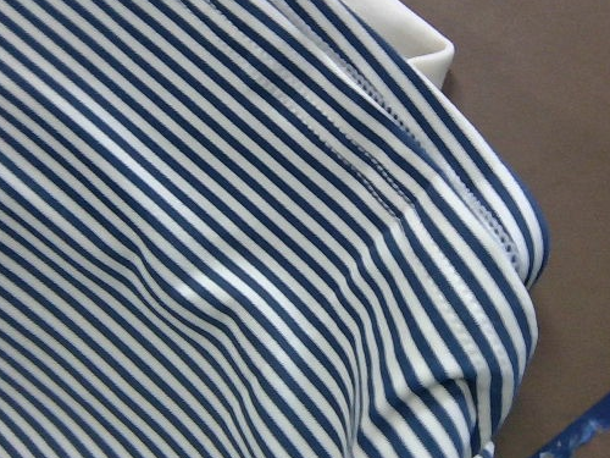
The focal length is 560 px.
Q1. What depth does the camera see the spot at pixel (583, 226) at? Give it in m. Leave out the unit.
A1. 0.188

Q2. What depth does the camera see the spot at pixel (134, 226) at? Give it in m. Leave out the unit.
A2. 0.213

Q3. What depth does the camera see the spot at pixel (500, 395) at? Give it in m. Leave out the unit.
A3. 0.177

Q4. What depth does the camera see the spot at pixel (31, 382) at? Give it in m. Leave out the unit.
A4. 0.232

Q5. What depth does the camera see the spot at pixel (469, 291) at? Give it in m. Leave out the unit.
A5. 0.178

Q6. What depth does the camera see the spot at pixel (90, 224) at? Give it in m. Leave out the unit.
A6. 0.217

